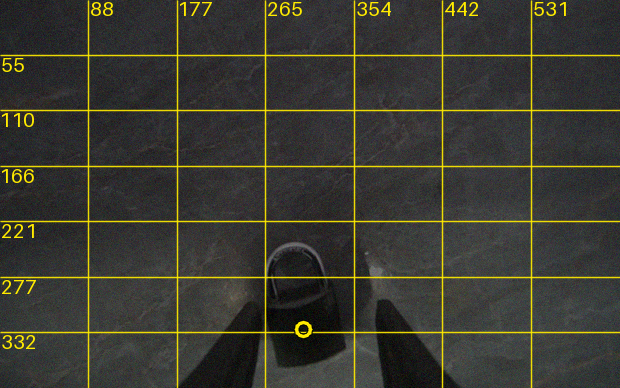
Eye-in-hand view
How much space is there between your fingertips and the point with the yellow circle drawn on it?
I estimate 0.2 in.
